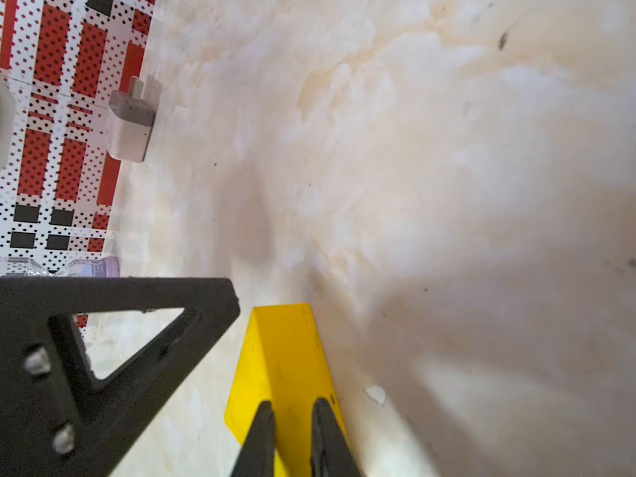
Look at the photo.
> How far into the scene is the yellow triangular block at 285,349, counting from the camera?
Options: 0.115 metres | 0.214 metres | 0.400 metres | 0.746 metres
0.115 metres
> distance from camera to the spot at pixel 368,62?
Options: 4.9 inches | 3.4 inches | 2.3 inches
4.9 inches
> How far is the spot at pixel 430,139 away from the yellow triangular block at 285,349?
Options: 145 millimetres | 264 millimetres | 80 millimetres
80 millimetres
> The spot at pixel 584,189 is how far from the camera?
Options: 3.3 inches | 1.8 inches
3.3 inches
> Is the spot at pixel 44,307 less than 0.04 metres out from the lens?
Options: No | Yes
No
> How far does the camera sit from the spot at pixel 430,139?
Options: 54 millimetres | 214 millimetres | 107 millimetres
107 millimetres
